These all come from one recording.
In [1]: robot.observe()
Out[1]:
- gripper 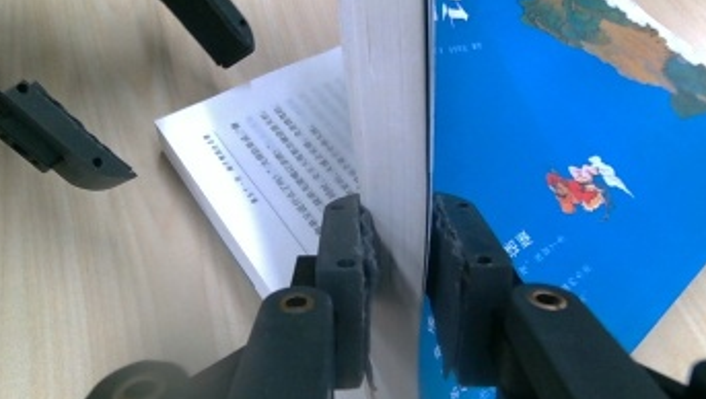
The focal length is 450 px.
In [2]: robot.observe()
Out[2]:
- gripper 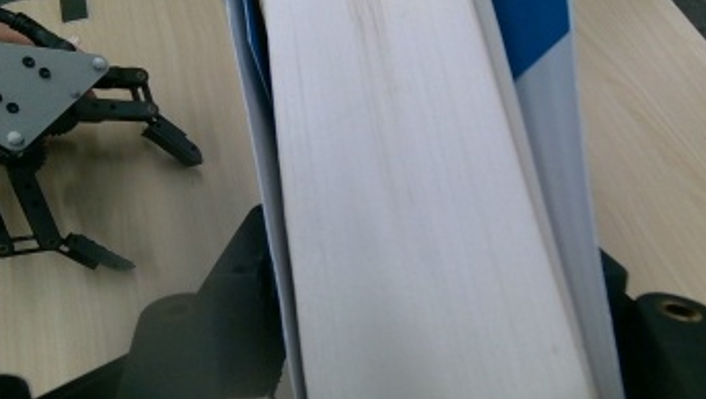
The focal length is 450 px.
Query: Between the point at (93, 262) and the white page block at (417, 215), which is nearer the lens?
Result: The closer one is the white page block at (417, 215).
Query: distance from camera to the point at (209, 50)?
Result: Roughly 14.7 inches from the viewpoint.
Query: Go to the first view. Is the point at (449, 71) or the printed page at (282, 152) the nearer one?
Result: The printed page at (282, 152) is in front.
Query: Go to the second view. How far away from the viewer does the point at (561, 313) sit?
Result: The camera is 2.6 inches from the point at (561, 313).
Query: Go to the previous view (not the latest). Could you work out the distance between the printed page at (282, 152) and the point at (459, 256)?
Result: Estimated: 4.3 inches.
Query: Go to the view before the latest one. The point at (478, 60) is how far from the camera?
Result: It's 9.6 inches away.
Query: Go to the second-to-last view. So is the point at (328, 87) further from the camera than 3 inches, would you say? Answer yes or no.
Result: Yes.
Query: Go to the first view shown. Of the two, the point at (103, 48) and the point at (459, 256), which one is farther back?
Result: The point at (103, 48), it's more distant.
